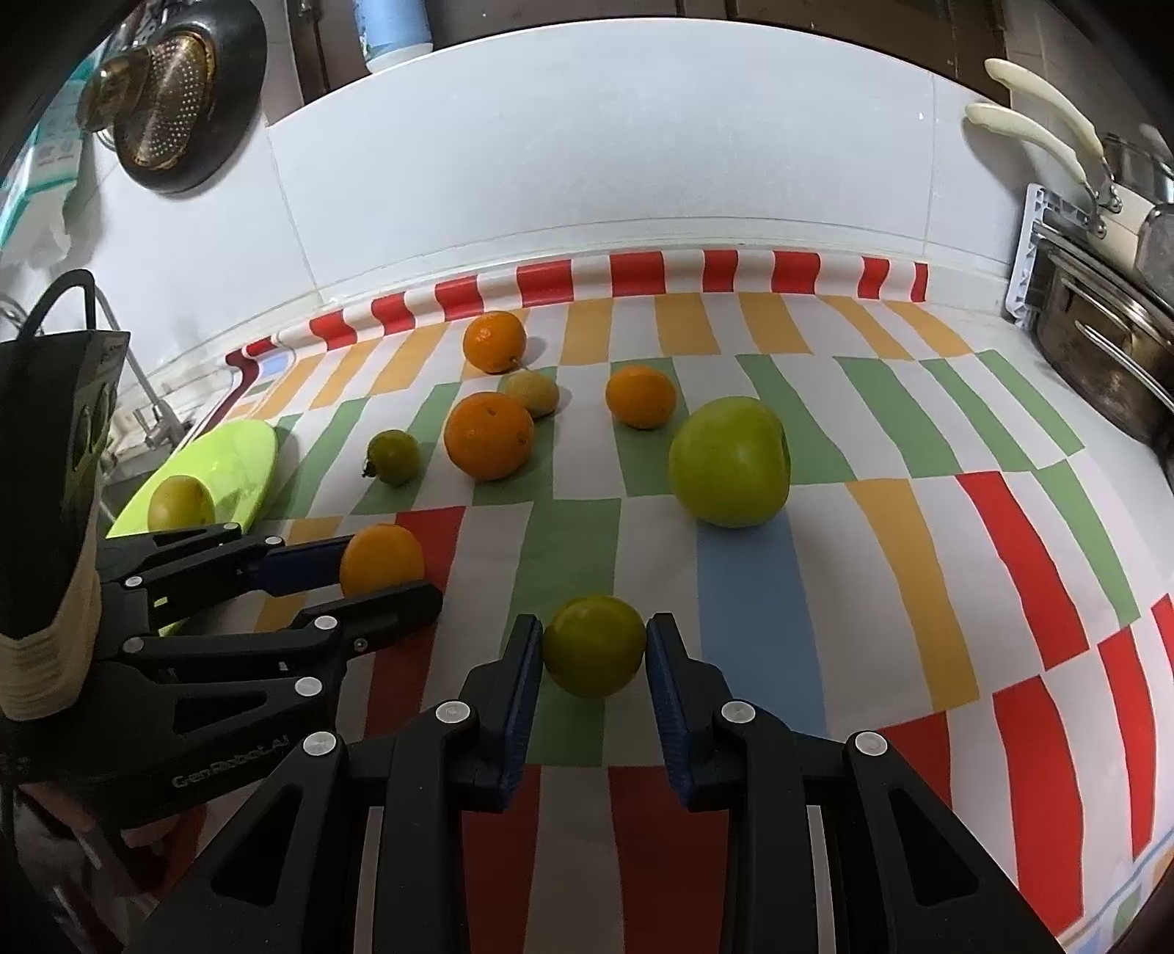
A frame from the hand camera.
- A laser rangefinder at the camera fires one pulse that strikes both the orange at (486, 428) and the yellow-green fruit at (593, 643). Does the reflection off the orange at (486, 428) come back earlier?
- No
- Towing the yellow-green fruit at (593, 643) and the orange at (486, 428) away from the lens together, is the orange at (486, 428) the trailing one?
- No
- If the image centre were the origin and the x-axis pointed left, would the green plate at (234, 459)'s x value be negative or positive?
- Positive
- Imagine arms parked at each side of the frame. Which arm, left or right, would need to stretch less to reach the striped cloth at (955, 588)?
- Right
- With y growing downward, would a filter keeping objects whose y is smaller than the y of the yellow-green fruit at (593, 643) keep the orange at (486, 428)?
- Yes
